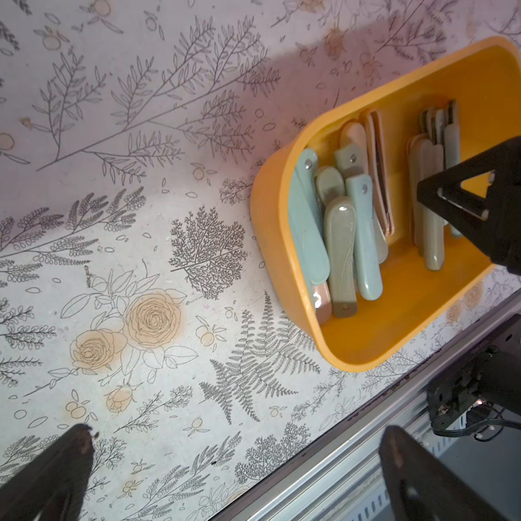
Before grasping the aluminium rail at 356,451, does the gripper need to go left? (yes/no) no
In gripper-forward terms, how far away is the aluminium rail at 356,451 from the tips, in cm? about 14.0 centimeters
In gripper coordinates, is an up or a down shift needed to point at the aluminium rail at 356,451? down
